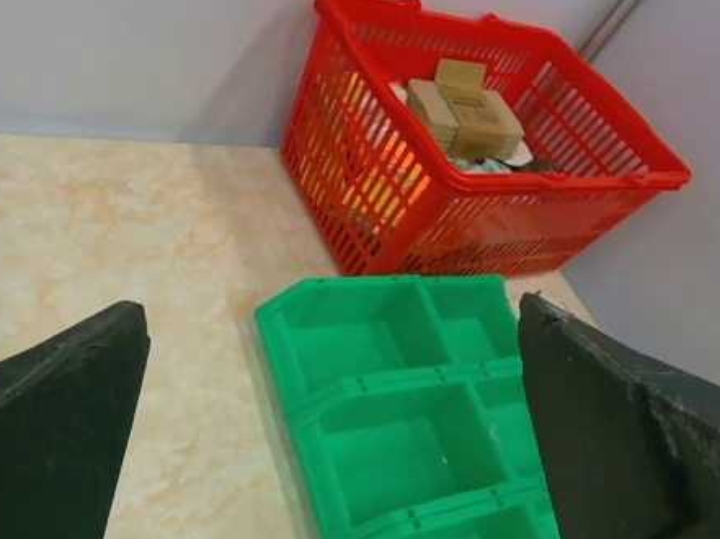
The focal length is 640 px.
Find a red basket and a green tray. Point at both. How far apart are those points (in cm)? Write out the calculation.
Red basket: pixel (394, 209), depth ≈ 67.0 cm
Green tray: pixel (453, 443), depth ≈ 63.7 cm
Gap across the image ≈ 24.1 cm
Depth gap = 67.0 − 63.7 = 3.3 cm
Total distance = √(gap across the image² + depth gap²) = √(24.1² + 3.3²) = 24.3 cm
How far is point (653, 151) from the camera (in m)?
0.846
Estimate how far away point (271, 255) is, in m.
0.752
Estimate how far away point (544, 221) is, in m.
0.759
